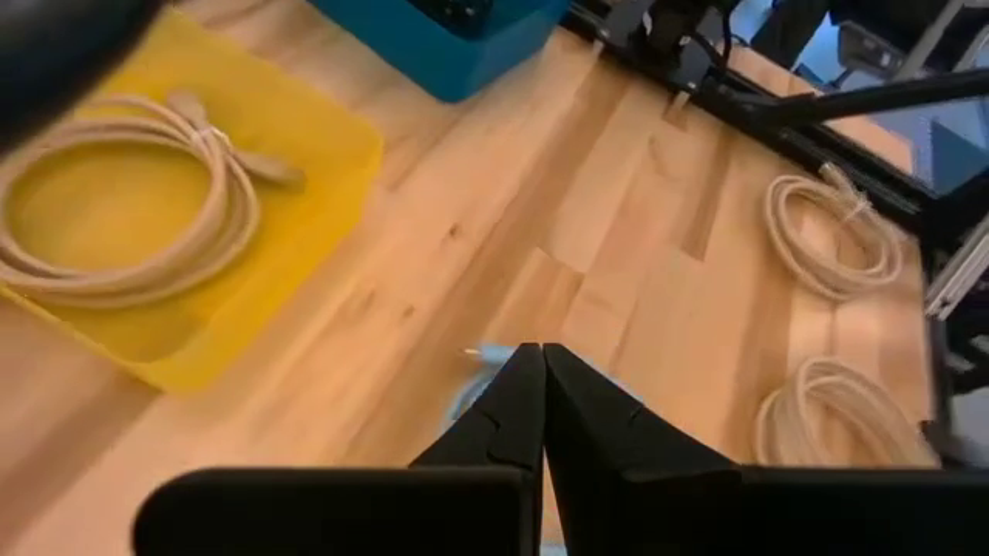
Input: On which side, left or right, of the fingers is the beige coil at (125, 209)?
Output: Left
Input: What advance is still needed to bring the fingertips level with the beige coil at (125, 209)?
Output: 204mm
